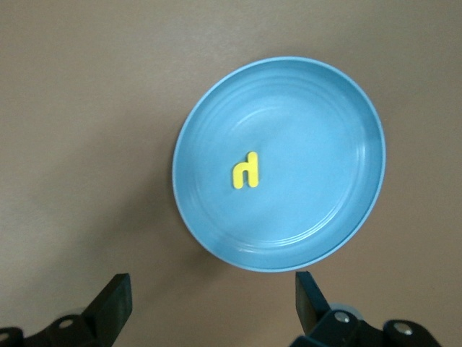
How far should the end effector advance along its axis to be level with the light blue plate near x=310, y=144 in centimetres? Return JSON.
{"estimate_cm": 11.1}
If I want the fingers aimed exactly at the light blue plate, how do I shift them without going forward in centimetres? Return JSON. Count right and up as positive.
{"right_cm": 8.6, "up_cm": 7.6}
